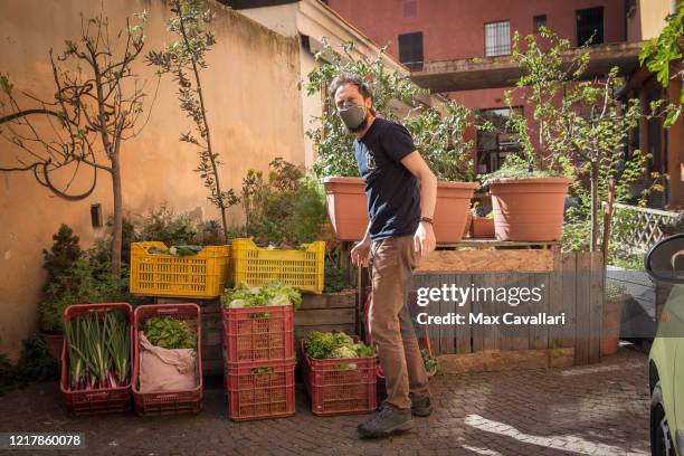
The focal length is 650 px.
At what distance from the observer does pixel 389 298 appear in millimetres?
4059

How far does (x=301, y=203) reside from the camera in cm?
652

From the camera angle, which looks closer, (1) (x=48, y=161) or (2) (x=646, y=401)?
(2) (x=646, y=401)

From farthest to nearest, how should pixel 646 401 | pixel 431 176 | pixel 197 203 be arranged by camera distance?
pixel 197 203, pixel 646 401, pixel 431 176

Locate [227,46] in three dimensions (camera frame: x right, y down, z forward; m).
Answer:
(-1.60, -2.53, 9.07)

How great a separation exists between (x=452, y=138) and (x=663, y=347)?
14.1 ft

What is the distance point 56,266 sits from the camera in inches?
228

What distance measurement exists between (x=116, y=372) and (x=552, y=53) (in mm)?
5460

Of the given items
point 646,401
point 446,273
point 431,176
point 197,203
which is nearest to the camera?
point 431,176

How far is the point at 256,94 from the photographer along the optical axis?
32.3ft

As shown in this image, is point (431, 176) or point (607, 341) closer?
point (431, 176)

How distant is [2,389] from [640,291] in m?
5.88

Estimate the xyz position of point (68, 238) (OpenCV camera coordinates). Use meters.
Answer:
(-2.51, 0.10, 5.97)

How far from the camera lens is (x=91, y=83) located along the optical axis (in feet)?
20.4

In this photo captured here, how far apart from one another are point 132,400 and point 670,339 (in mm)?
3605

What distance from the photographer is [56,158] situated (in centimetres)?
590

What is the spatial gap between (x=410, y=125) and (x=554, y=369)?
2.66 m

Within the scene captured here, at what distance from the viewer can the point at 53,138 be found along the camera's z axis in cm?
588

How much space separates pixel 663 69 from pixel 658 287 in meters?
2.07

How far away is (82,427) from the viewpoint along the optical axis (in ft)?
14.3

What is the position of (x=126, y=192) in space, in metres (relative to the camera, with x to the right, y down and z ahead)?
(-2.28, -0.37, 6.90)

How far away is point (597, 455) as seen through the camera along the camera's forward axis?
383 cm

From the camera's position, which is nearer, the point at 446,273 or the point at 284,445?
the point at 284,445
